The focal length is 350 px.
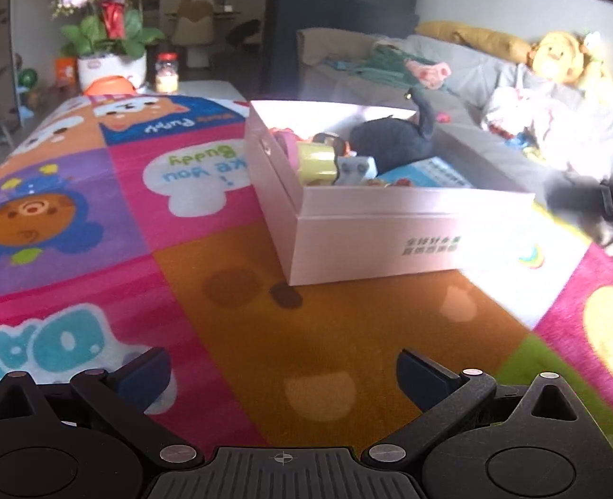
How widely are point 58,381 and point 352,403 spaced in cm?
14.7

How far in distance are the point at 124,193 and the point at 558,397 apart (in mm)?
327

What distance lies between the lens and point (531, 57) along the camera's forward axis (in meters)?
1.16

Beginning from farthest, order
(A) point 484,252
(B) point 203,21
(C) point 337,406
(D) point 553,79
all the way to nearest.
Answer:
(B) point 203,21 → (D) point 553,79 → (A) point 484,252 → (C) point 337,406

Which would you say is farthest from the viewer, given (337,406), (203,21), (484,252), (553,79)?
(203,21)

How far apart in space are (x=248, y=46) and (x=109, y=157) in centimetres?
375.7

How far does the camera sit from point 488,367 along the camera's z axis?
0.601 ft

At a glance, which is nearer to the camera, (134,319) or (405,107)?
(134,319)

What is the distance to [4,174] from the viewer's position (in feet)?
0.90

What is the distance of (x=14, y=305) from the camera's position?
16.2 cm

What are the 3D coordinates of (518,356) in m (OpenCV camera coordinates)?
(0.138, 0.066, 0.192)

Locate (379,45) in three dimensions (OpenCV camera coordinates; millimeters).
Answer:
(381, -1017, 1542)

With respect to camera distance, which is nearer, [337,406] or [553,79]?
[337,406]

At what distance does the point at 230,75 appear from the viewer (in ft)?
10.49

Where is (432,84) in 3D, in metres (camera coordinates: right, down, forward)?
(0.595, -0.769, 1.460)

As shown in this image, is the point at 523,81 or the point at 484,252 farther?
the point at 523,81

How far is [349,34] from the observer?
180.1cm

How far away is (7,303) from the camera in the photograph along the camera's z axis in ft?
0.53

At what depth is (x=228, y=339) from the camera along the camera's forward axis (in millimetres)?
179

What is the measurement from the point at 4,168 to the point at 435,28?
6.958 ft

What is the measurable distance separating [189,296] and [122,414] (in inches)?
5.32

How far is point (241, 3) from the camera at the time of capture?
3521 millimetres

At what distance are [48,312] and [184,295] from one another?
0.09m
